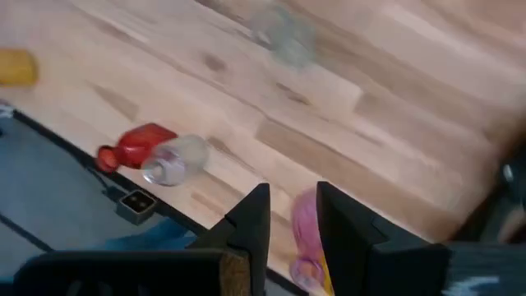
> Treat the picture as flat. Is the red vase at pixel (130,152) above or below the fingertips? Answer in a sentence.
In the picture, the red vase at pixel (130,152) is above the fingertips.
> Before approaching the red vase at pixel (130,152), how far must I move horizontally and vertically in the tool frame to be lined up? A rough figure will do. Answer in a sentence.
In the gripper's frame, pointing the fingers straight at the red vase at pixel (130,152) calls for a shift of 20 cm to the left and 7 cm down.
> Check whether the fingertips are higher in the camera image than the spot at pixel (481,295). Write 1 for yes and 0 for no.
1.
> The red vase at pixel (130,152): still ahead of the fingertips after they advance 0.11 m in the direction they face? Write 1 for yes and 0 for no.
1
